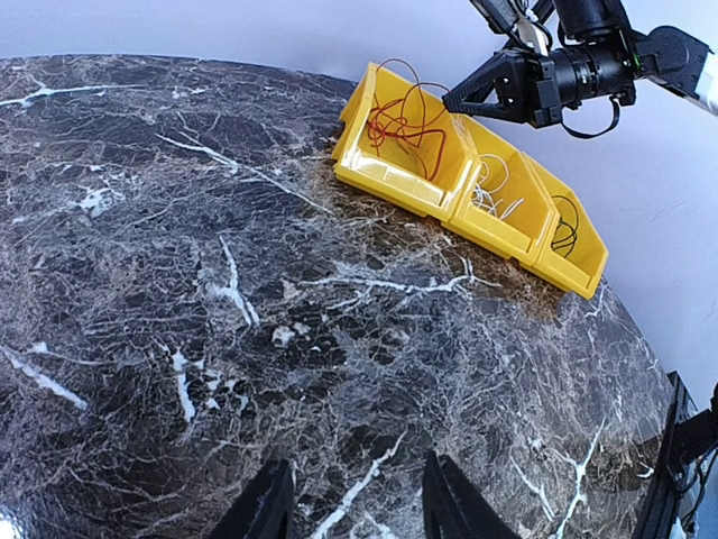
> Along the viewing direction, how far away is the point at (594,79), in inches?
11.3 in
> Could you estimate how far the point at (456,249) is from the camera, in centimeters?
38.5 cm
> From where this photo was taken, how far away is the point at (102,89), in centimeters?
28.8 cm
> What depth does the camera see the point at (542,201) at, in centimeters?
39.6 cm
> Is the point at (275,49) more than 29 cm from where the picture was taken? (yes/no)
yes
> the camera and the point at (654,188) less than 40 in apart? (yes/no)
yes
